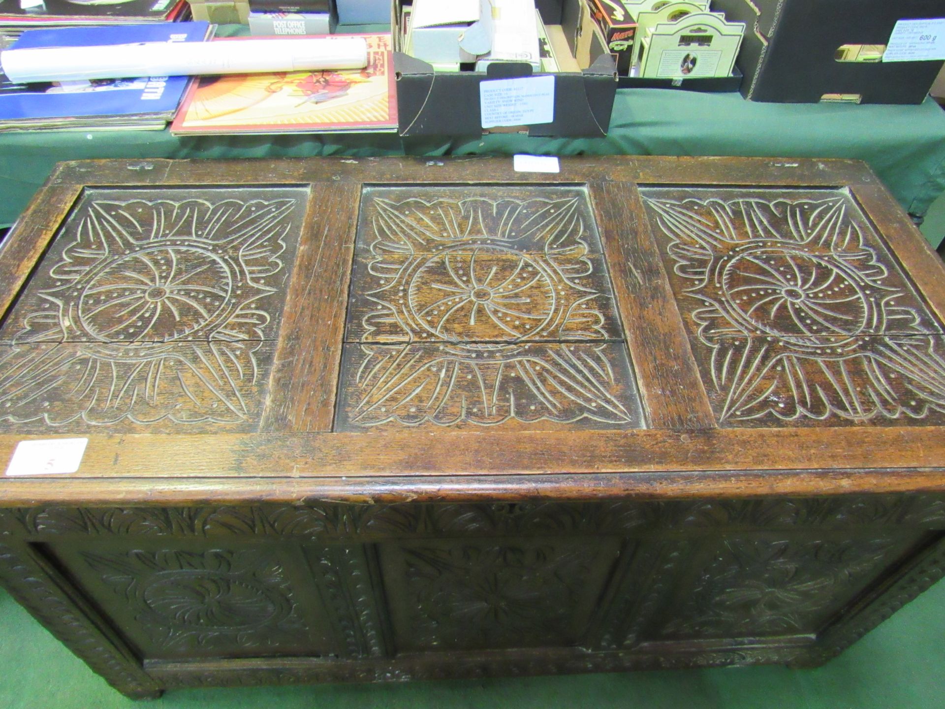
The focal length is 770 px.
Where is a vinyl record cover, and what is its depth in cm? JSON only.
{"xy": [296, 98], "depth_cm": 108.6}
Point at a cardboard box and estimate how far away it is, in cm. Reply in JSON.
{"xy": [289, 23], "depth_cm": 119.7}
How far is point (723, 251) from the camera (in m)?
0.971
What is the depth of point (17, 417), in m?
0.786
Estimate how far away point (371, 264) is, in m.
0.941
